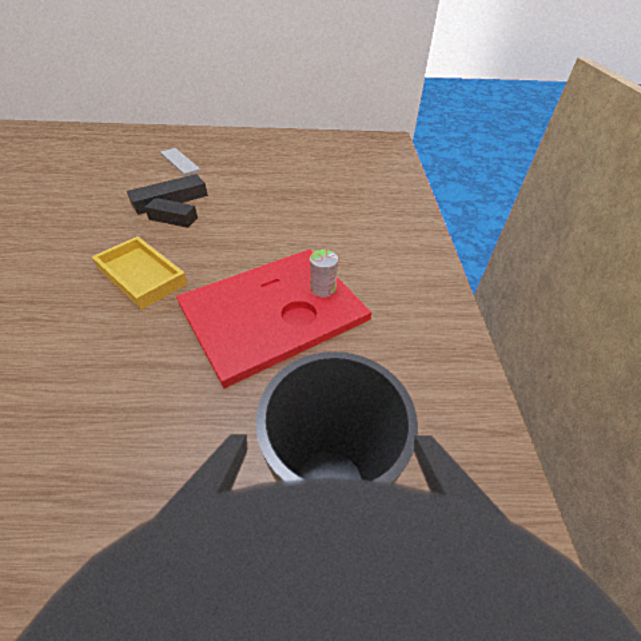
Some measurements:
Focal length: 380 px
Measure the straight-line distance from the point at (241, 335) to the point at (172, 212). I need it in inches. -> 9.2 inches
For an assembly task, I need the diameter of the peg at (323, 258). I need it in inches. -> 1.1 inches
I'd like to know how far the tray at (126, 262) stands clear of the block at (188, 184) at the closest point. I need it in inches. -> 3.1 inches
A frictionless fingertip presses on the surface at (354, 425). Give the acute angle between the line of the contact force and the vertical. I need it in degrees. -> 80 degrees
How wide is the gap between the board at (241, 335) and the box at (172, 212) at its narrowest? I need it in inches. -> 5.3 inches
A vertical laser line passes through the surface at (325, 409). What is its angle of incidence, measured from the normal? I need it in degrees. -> 81 degrees
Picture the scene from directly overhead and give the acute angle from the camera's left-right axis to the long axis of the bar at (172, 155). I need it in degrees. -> 52 degrees
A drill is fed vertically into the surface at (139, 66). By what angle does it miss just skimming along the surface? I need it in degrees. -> 0 degrees
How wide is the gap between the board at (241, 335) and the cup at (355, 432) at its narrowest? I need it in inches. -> 3.6 inches
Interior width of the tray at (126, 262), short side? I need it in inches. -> 1.9 inches
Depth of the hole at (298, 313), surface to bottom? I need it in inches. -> 0.4 inches
